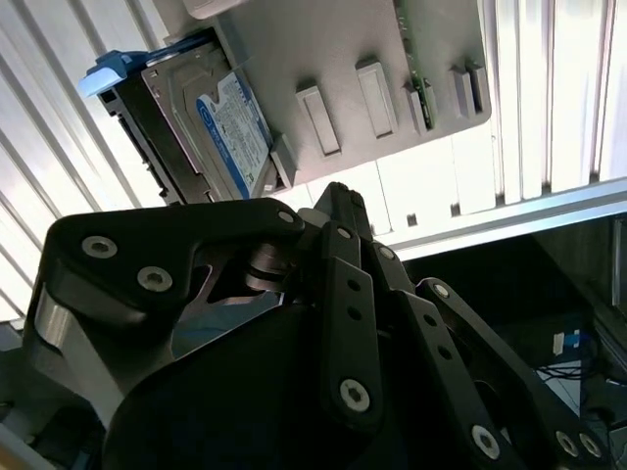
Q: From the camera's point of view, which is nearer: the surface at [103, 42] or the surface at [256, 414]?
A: surface at [256, 414]
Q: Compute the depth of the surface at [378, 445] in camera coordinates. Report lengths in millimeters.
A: 65
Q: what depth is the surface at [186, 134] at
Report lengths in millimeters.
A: 168
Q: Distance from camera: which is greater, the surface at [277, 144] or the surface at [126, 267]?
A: surface at [277, 144]
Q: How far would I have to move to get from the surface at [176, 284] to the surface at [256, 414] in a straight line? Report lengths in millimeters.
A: 29
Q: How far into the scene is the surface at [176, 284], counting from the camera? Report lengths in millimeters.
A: 76
